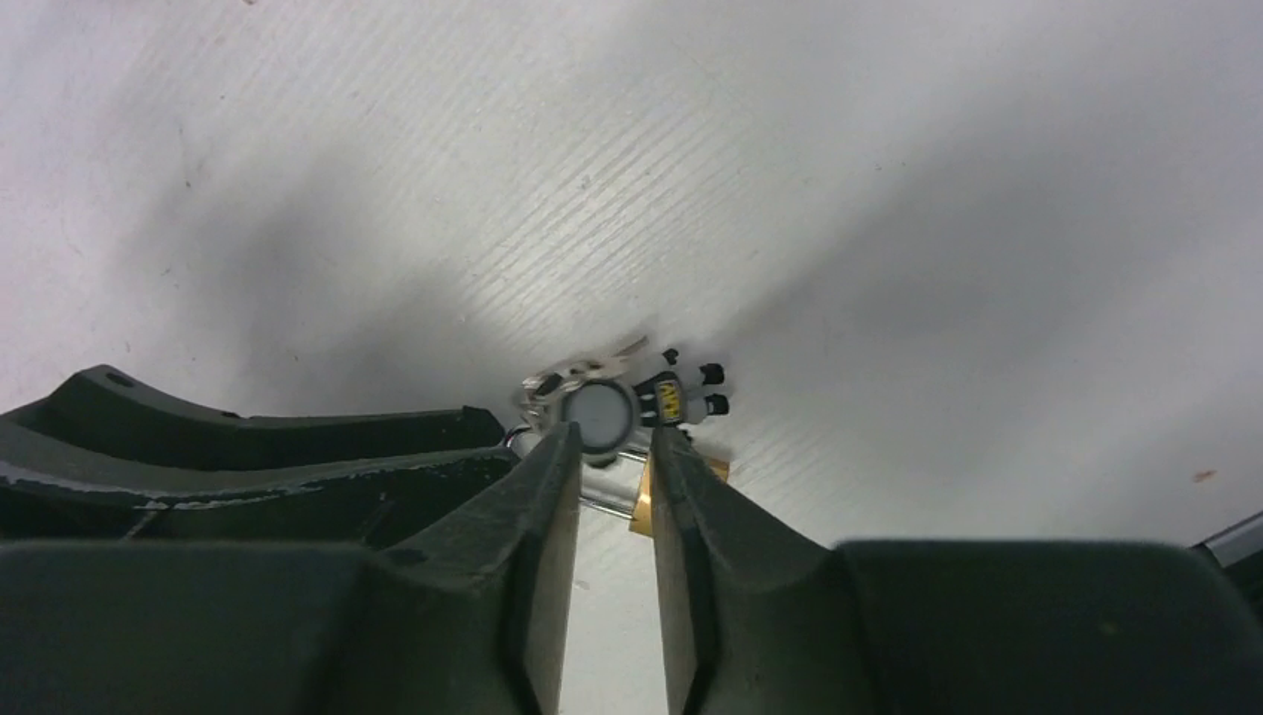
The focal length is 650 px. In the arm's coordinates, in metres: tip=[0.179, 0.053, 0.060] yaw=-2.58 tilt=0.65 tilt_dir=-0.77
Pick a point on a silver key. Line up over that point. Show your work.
Silver key: at (600, 413)
Where the gripper would land: (651, 367)
Offset right in the picture ≈ -0.016 m
Offset up in the picture ≈ -0.014 m
Picture right, in the arm's axes = (cos(yaw), sin(yaw)) = (cos(-2.58), sin(-2.58)) = (-0.846, -0.533)
Picture up, in the arm's axes = (-sin(yaw), cos(yaw)) = (0.533, -0.846)
Move = offset right × picture right + offset up × picture up = -0.016 × (-0.846, -0.533) + (-0.014) × (0.533, -0.846) = (0.006, 0.020) m
Target = tip + move = (0.179, 0.053) + (0.006, 0.020) = (0.185, 0.073) m
Length of the move = √(0.006² + 0.020²) = 0.021 m
Lined up before moving (within 0.02 m)? 0.021 ≥ 0.02, so no
